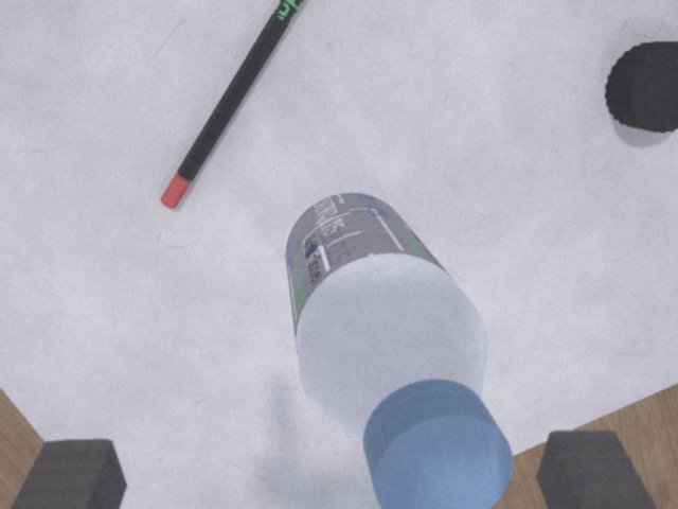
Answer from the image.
Operator: So how far away from us is the bottle at (393, 353) in this picture?
Robot: 13.2 centimetres
Operator: I want to know how far the bottle at (393, 353) is from the pencil at (230, 101).
Robot: 13.4 centimetres
Operator: camera to the cap at (645, 87) distance pls
Robot: 22.8 centimetres
